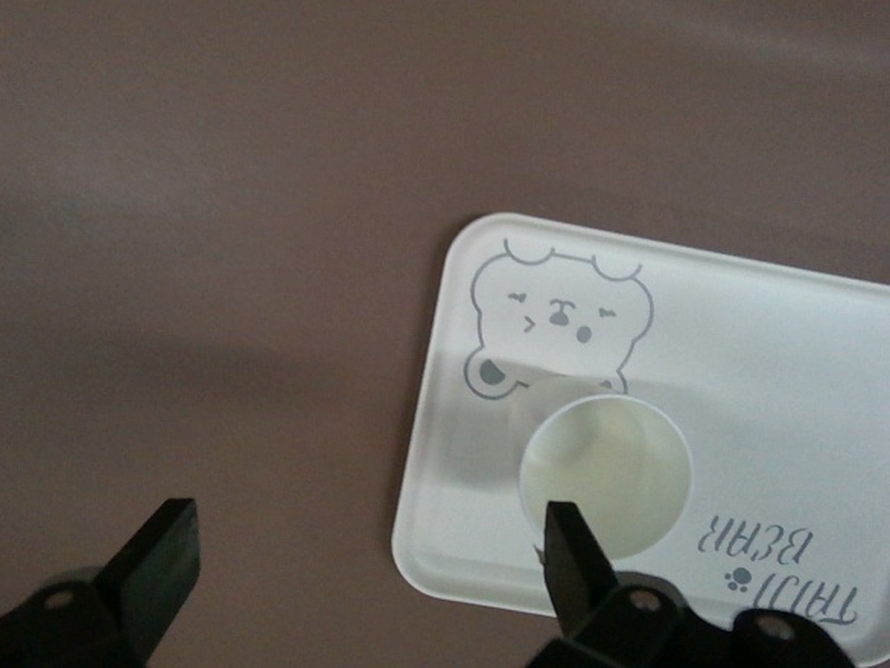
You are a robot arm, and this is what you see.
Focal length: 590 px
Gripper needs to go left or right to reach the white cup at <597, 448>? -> right
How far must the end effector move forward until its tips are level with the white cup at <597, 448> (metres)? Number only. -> 0.164
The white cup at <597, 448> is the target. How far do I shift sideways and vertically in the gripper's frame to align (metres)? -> 0.116 right / 0.030 down
